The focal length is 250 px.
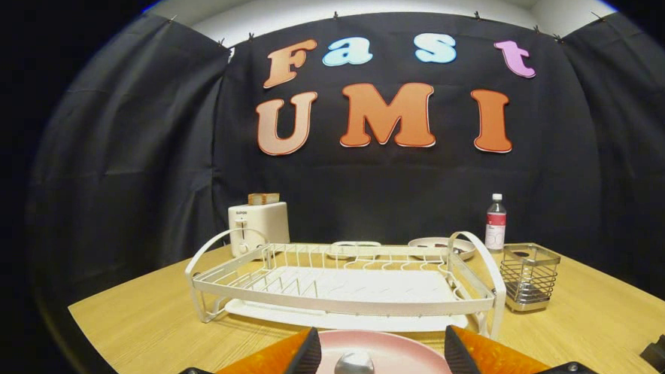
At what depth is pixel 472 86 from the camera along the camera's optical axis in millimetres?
815

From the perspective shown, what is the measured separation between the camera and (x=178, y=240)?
887 millimetres

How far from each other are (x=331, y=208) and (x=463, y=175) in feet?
1.670

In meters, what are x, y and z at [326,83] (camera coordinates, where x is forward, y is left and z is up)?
(0.981, 0.047, 0.516)

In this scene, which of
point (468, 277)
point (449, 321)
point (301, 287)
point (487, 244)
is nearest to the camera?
point (449, 321)

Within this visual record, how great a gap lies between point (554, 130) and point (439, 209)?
2.179ft

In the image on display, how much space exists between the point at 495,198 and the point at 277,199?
66.3 centimetres

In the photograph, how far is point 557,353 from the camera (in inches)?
4.50

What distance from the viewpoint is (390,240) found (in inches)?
33.75

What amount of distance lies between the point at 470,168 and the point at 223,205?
102.7 cm

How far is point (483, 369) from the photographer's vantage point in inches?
2.40

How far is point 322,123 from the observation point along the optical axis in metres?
0.963

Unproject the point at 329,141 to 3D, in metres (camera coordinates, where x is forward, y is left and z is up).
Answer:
(0.949, 0.018, 0.206)

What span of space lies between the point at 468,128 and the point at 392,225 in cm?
51.8

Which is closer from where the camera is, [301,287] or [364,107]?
[301,287]

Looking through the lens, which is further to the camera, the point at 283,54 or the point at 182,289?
the point at 283,54

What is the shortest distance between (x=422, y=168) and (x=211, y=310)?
0.802m

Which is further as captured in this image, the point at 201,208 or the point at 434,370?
the point at 201,208

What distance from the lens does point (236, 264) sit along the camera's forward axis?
0.384m

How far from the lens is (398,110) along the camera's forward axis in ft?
2.912

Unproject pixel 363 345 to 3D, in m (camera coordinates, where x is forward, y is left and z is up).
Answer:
(0.216, -0.027, -0.198)

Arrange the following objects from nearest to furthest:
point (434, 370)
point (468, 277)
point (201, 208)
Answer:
point (434, 370)
point (468, 277)
point (201, 208)

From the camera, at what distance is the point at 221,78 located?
1.123 m
